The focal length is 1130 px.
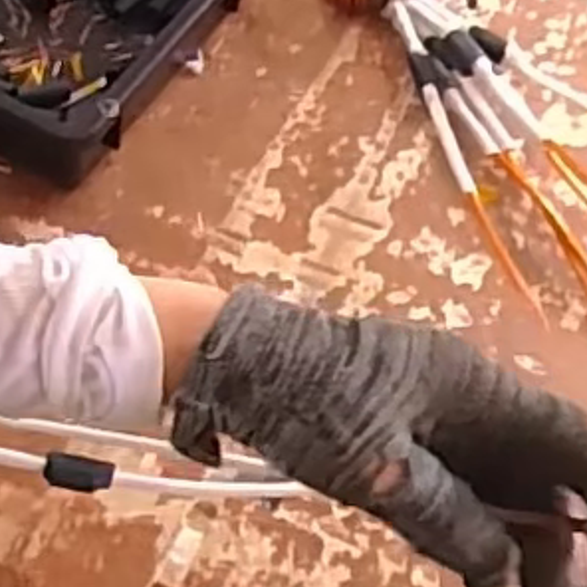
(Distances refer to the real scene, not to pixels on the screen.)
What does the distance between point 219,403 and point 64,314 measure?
57 millimetres

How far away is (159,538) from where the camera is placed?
0.522 metres

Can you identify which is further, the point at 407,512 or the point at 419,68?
the point at 419,68

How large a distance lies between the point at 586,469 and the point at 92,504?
237 millimetres

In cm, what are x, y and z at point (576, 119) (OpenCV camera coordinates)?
(17.5, -10.9, 71.8)

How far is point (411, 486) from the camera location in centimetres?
35.5

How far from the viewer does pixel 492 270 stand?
641mm

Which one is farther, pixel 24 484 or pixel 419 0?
pixel 419 0

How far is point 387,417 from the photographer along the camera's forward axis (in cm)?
35.6

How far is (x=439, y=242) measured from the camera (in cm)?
64.8

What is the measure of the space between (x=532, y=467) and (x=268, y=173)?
1.034 ft

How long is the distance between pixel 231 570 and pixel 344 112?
0.998 feet

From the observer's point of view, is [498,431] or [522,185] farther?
[522,185]

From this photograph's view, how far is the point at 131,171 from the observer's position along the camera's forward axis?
654 mm

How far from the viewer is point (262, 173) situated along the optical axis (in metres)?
0.661

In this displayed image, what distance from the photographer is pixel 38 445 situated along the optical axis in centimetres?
49.7

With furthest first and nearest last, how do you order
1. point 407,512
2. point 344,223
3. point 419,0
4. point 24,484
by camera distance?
point 419,0
point 344,223
point 24,484
point 407,512

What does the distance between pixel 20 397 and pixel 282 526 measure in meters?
0.190

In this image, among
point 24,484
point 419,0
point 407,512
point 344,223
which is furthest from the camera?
point 419,0

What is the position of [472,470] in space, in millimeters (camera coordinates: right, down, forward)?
(58, 57, 386)

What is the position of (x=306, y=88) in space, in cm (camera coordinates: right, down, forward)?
(0.9, -13.0, 70.9)

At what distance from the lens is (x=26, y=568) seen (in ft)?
1.658

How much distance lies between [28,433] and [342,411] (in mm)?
194
